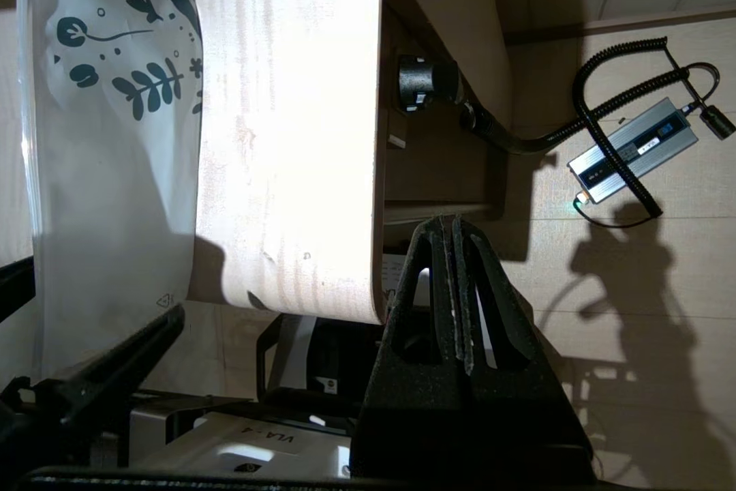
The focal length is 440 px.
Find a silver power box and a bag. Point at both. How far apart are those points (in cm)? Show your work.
Silver power box: at (633, 150), depth ≈ 85.1 cm
Bag: at (108, 170), depth ≈ 23.3 cm
Offset across the image ≈ 61.2 cm
Depth offset = 85.1 − 23.3 = 61.8 cm
Straight-line distance = √(offset across the image² + depth offset²) = √(61.2² + 61.8²) = 87.0 cm
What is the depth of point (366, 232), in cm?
25.8
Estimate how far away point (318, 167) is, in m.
0.262
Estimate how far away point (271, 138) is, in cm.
27.0
